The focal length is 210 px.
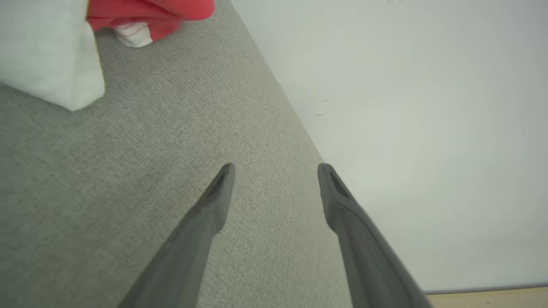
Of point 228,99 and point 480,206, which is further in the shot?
point 480,206

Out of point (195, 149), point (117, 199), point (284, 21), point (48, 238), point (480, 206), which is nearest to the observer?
point (48, 238)

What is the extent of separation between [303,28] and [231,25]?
259mm

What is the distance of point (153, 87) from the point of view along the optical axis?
0.14 meters

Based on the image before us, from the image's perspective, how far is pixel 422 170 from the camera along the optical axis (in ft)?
2.11

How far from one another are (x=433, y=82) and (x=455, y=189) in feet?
1.34

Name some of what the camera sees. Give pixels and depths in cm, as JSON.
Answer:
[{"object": "wall", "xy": [428, 128], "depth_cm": 55.7}, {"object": "cushion", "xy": [129, 171], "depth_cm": 11.7}, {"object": "garment", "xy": [47, 51], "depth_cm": 7.7}]

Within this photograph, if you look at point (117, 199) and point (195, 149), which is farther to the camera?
point (195, 149)

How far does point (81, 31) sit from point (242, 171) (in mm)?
138

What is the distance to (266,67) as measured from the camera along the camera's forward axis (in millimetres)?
327

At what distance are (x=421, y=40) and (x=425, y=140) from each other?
0.28m

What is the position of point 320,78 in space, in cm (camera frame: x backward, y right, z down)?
(-53.2, 12.3, -17.6)

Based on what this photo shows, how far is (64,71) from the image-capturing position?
8.5 cm

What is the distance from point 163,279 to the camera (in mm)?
53

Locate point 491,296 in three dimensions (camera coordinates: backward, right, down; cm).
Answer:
(-95.6, 110.1, 74.6)

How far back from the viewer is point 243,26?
0.31 m

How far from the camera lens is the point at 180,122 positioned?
0.499 feet

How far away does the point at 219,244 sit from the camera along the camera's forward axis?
14.9cm
